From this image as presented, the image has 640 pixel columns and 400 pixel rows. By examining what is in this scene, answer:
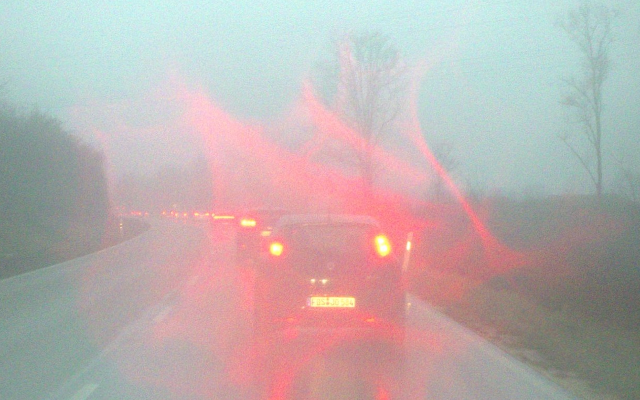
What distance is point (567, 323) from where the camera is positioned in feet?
78.3

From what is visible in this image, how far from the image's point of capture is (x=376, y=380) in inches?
729

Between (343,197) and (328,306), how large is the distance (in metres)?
1.13

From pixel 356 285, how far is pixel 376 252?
0.40 meters

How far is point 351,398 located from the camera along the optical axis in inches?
732

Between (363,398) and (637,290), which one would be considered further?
(637,290)

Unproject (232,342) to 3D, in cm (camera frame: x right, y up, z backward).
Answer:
(-90, -146, -1855)

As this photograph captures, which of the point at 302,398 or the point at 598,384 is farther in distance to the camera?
the point at 302,398

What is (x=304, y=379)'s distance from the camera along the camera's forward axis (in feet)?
61.2

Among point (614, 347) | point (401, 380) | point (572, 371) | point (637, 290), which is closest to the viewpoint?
point (572, 371)

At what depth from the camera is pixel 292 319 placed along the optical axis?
1863 centimetres

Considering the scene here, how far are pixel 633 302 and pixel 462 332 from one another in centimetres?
1784

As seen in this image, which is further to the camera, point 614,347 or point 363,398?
point 614,347

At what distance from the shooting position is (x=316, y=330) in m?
18.6

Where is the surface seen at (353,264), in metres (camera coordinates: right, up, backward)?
(0.35, -0.67, -18.65)

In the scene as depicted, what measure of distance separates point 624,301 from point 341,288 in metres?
18.7

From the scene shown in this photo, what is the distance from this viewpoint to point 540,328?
72.0 ft

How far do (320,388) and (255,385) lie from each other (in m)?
0.68

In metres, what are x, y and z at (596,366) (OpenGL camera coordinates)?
(2.60, -1.55, -16.90)

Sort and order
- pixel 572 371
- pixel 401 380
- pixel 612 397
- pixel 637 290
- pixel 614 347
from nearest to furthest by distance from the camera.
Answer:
pixel 612 397 < pixel 572 371 < pixel 401 380 < pixel 614 347 < pixel 637 290

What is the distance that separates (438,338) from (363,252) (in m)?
1.17

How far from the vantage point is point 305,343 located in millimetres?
18593

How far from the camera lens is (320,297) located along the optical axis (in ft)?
61.0
